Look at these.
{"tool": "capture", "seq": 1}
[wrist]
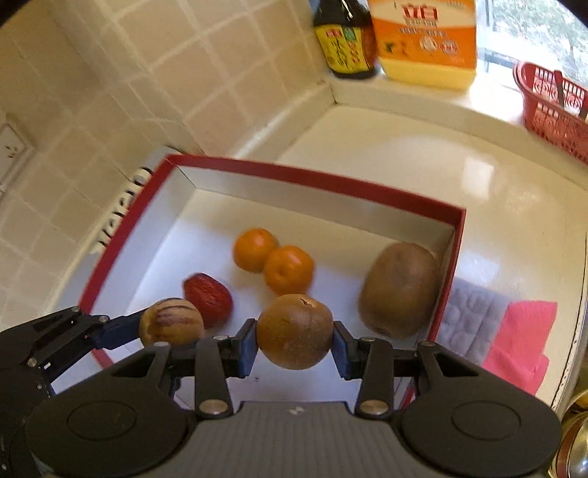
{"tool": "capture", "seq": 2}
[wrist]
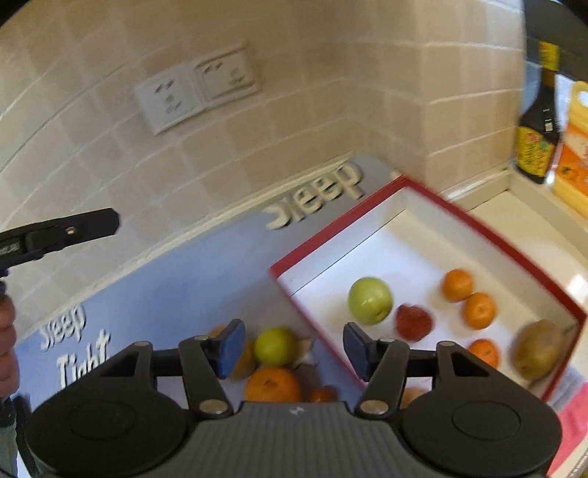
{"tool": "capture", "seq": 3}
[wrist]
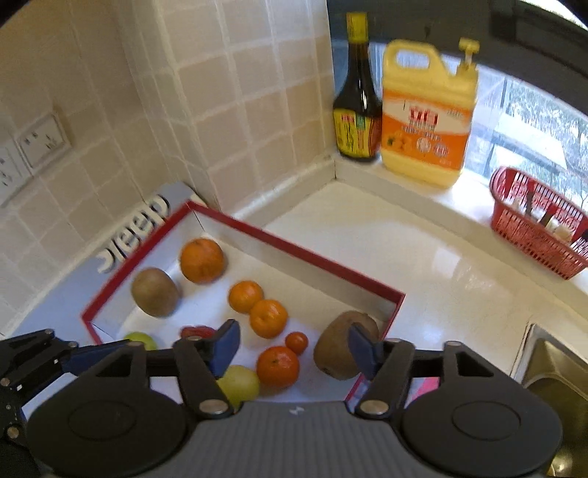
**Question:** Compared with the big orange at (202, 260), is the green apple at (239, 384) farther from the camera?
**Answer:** no

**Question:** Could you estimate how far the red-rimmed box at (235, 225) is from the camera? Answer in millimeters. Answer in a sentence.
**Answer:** It's about 324mm away.

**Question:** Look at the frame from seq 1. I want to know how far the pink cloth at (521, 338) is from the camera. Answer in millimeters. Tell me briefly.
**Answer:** Roughly 139mm from the viewpoint.

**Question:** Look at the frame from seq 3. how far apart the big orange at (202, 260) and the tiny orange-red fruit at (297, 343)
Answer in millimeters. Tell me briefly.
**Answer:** Roughly 146mm.

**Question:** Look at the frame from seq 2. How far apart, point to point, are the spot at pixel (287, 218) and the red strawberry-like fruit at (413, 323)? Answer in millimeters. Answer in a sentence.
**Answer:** I get 266mm.

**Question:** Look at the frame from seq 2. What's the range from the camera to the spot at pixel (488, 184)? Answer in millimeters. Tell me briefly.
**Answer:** Estimated at 391mm.

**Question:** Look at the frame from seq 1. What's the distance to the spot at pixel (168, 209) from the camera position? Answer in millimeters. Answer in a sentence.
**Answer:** It's about 302mm away.

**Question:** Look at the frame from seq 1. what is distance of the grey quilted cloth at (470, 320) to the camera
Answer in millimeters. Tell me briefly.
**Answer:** Close to 168mm.

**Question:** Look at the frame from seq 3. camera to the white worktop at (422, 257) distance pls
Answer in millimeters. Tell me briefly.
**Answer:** About 370mm.

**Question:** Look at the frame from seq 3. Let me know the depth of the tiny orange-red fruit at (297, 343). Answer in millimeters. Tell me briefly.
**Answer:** 266mm, roughly.

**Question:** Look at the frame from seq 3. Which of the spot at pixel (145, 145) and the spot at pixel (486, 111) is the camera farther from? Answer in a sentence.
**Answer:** It's the spot at pixel (145, 145).

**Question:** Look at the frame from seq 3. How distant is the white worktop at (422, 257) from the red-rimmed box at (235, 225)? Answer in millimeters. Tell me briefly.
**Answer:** Straight line: 264mm.

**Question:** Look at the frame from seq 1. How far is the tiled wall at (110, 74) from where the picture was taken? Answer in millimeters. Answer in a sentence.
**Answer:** That's 240mm.

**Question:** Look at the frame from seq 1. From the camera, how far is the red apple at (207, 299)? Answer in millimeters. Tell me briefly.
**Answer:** 213mm or so.

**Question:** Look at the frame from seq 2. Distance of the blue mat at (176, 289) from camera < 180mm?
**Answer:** no

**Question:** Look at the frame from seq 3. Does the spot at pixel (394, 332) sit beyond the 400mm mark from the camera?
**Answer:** no

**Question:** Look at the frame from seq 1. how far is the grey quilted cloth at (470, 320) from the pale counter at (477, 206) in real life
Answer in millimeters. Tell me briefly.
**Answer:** Straight line: 147mm.

